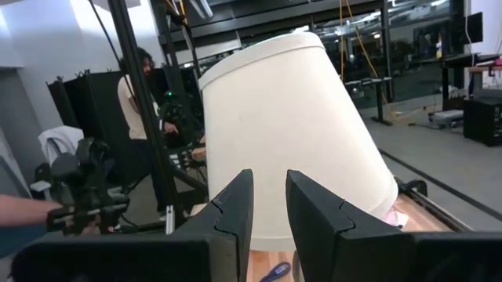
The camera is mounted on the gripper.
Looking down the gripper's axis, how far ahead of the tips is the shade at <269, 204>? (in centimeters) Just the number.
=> 12.5
